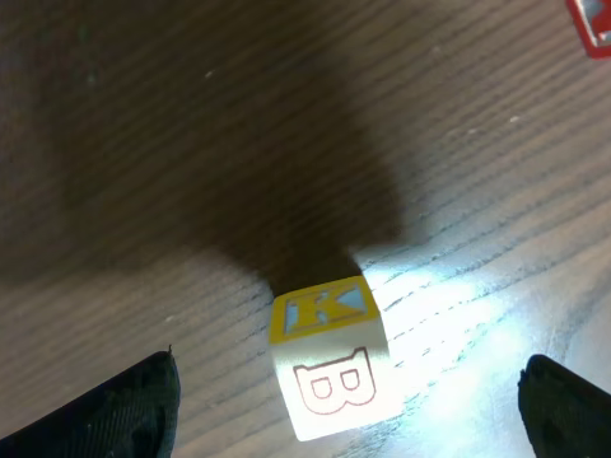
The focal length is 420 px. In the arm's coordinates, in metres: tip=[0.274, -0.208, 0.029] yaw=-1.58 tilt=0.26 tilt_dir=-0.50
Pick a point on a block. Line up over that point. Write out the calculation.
Block: pixel (335, 369)
Where the gripper would land: (342, 355)
Gap right in the image: about -0.002 m
Gap up in the image: about -0.004 m
Image right, in the arm's axes = (cos(yaw), sin(yaw)) = (cos(-1.58), sin(-1.58)) = (-0.009, -1.000)
Image up, in the arm's axes = (-sin(yaw), cos(yaw)) = (1.000, -0.009)
Move = gap right * image right + gap up * image up = -0.002 * (-0.009, -1.000) + (-0.004) * (1.000, -0.009) = (-0.004, 0.002) m
Target = tip + move = (0.274, -0.208) + (-0.004, 0.002) = (0.270, -0.206) m
Distance to move = sqrt((-0.004)^2 + 0.002^2) = 0.004 m
Already lined up (within 0.02 m)? 0.004 < 0.02, so yes
